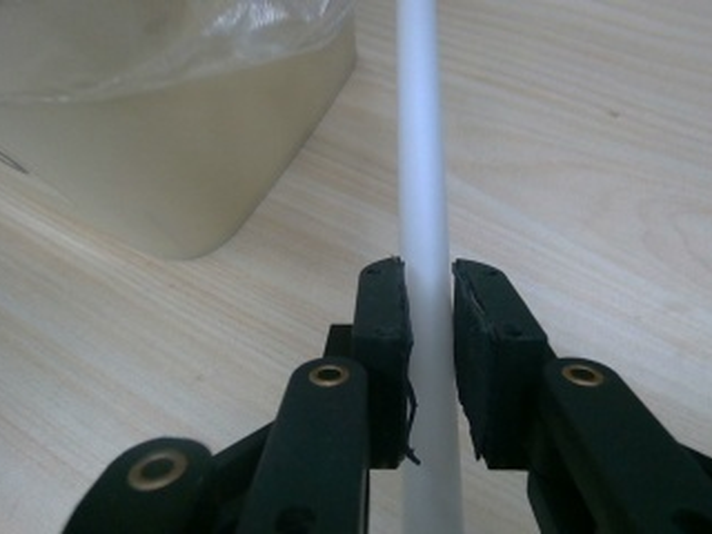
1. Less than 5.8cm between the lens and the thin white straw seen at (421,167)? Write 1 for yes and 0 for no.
0
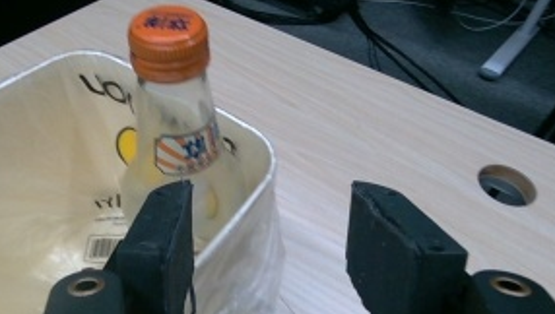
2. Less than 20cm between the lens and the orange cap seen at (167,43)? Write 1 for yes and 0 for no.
1
